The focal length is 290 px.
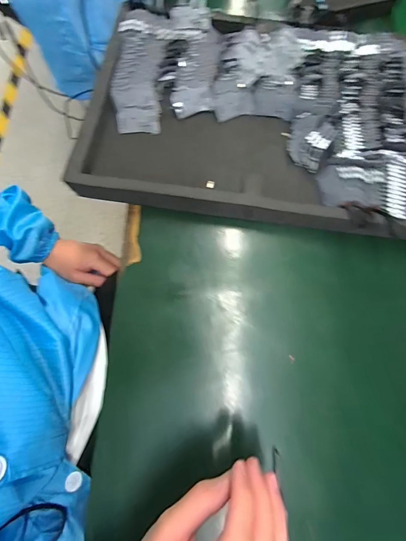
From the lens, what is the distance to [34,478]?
32.0 centimetres

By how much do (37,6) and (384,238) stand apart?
779 mm

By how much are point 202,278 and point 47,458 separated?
0.794 feet

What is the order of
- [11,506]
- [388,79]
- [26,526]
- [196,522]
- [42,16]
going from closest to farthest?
[196,522] < [11,506] < [388,79] < [26,526] < [42,16]

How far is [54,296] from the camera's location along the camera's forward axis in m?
0.401

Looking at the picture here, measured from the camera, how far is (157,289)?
335 mm

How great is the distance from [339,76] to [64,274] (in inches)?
18.92

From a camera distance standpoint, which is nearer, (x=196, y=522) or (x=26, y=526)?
(x=196, y=522)

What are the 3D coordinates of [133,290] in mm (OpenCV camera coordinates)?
(-77, 21, 336)

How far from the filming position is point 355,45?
34.4cm

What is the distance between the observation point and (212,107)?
361 millimetres

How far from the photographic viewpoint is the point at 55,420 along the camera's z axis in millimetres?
331

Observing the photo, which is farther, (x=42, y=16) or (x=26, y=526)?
(x=42, y=16)

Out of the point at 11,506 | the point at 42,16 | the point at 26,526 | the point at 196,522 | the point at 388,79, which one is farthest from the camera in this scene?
the point at 42,16

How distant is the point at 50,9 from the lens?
0.565 meters

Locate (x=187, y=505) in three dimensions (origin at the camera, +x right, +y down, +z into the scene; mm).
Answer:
(-10, 167, 224)

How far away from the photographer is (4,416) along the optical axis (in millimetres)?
291

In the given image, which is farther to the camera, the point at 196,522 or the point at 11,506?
the point at 11,506

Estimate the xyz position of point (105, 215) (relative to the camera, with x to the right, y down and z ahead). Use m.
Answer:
(-0.361, -0.207, 1.078)

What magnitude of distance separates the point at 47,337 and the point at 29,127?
1159 mm

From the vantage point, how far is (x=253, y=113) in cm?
36.3

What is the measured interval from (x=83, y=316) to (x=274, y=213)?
281 mm

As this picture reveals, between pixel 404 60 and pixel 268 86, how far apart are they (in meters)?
0.186
